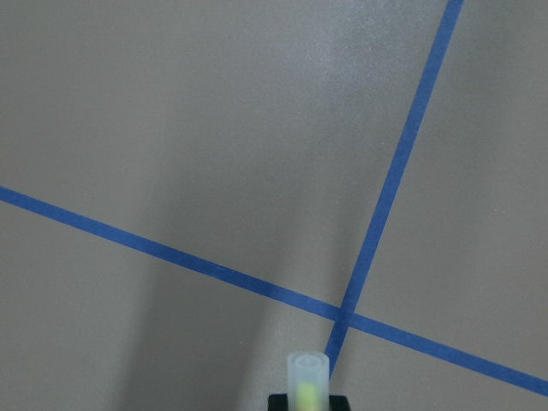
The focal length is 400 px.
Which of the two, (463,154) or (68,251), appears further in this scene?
(68,251)

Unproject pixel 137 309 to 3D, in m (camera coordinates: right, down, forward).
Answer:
(-0.099, 0.076, 0.285)

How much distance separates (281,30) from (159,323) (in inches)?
8.88

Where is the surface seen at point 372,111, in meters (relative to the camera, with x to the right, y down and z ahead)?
(0.068, -0.064, 0.273)

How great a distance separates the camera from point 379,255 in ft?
0.895

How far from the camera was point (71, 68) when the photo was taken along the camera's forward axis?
0.289 meters

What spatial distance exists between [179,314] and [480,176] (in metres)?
0.230

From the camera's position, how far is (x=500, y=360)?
267mm

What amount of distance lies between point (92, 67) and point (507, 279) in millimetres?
328

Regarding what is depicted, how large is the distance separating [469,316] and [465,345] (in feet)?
0.066

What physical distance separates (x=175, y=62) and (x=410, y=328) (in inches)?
9.80

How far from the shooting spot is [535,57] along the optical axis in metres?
0.265

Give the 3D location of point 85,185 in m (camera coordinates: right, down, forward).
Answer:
(-0.138, -0.014, 0.288)

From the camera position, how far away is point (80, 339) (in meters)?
0.288

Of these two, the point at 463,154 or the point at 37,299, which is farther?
the point at 37,299

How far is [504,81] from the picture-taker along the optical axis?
267 mm

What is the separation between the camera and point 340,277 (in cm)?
27.5

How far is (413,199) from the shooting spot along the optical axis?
0.271 meters

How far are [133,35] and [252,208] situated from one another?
0.152 meters

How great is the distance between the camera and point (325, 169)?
27.6cm
